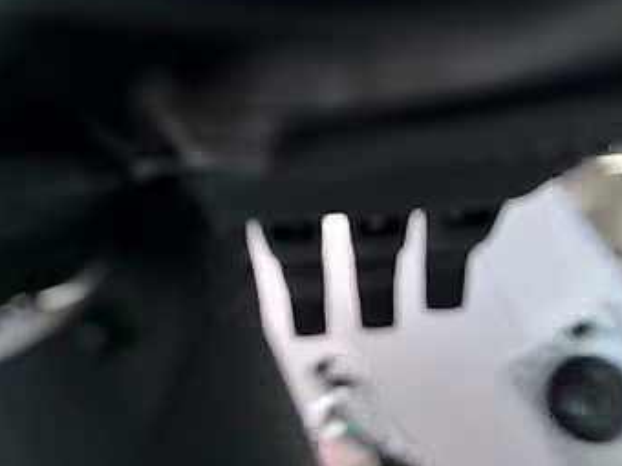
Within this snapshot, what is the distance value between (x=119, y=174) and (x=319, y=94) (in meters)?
0.025

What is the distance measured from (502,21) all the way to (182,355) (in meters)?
0.055

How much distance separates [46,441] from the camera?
6.6 cm

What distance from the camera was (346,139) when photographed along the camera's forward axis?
6.9 cm

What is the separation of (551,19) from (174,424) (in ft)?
0.213

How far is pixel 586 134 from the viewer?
72 mm

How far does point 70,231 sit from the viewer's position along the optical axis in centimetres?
7.0

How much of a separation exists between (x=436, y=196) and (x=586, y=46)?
0.038 metres

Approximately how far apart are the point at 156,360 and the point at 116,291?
0.033ft

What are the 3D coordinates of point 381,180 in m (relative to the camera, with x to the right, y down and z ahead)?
(0.011, -0.008, 0.085)

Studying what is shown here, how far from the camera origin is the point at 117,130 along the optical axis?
2.57 inches

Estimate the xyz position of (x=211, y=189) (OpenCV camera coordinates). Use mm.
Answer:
(-14, -6, 80)

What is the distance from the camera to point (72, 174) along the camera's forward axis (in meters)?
0.065

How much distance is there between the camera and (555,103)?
0.217ft

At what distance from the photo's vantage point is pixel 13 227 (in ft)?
0.227

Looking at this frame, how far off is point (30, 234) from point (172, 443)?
31mm

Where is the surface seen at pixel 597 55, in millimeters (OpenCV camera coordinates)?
(32, -20, 60)

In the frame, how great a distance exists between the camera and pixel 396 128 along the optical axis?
2.70 inches
